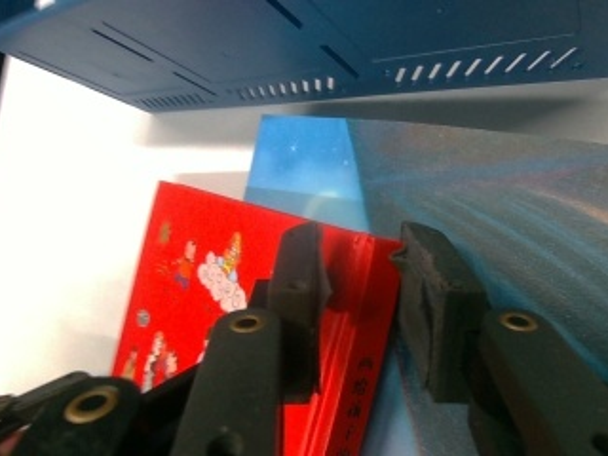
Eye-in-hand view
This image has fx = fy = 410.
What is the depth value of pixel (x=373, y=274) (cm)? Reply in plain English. Estimated at 9.1 centimetres.
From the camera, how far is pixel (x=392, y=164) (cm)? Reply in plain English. Somewhere near 12.1 centimetres.
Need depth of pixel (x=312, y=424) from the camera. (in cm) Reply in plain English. Roughly 10.9 centimetres from the viewpoint.
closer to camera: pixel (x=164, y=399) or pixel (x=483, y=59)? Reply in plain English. The nearer one is pixel (x=164, y=399).
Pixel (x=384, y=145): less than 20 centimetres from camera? Yep
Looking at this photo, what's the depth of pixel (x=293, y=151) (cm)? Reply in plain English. I'd say 15.5 centimetres.
